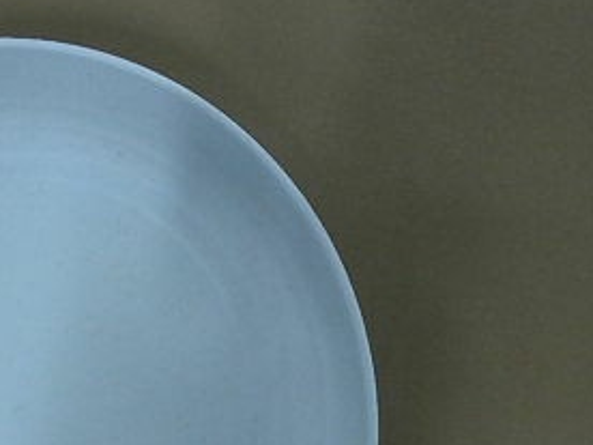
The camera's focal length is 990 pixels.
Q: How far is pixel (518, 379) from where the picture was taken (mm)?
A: Roughly 303 mm.
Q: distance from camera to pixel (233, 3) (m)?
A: Somewhere near 0.316 m.
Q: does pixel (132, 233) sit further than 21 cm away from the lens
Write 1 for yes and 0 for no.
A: 1
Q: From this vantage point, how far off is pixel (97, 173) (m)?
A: It's 0.309 m away.
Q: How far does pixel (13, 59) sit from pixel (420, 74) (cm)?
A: They're about 12.4 cm apart.
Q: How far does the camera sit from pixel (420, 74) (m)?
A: The depth is 0.309 m.
